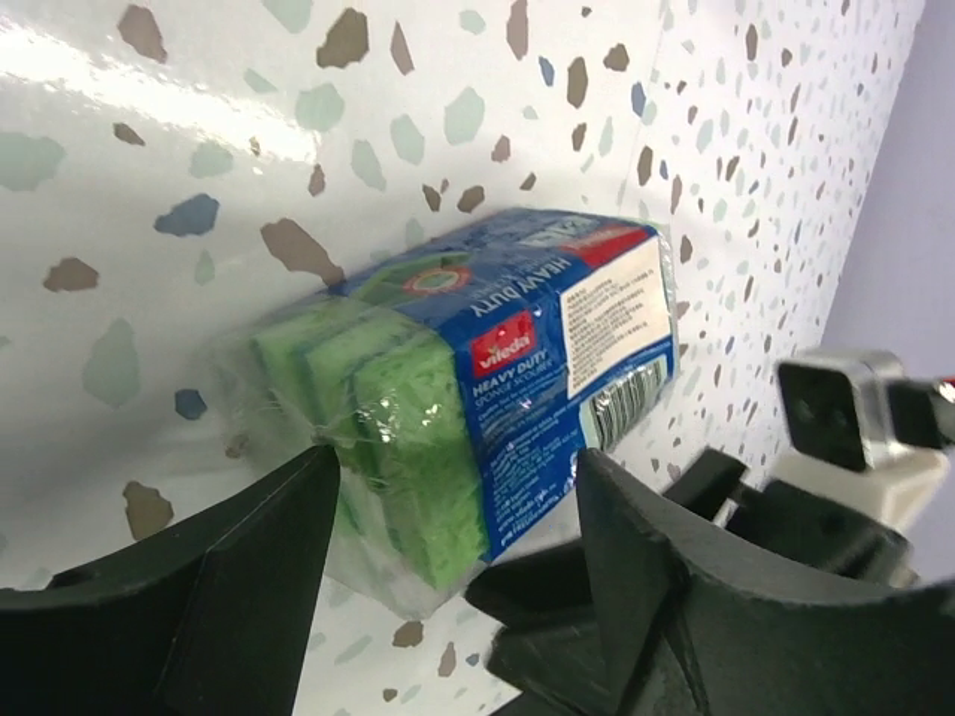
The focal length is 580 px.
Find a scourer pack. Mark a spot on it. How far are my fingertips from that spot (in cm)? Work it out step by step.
Where the fingertips would meet: at (454, 459), depth ≈ 14.8 cm
Scourer pack: at (509, 346), depth ≈ 14.6 cm
Ahead = object depth − fingertip depth = 14.6 − 14.8 = -0.2 cm
Right of the fingertips ≈ 1.4 cm
Down from the fingertips ≈ -2.8 cm
Distance = √(ahead² + right² + down²) = √((-0.2)² + 1.4² + (-2.8)²) = 3.1 cm
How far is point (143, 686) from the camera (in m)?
0.06
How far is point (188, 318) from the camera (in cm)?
14.9
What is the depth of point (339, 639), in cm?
22.0
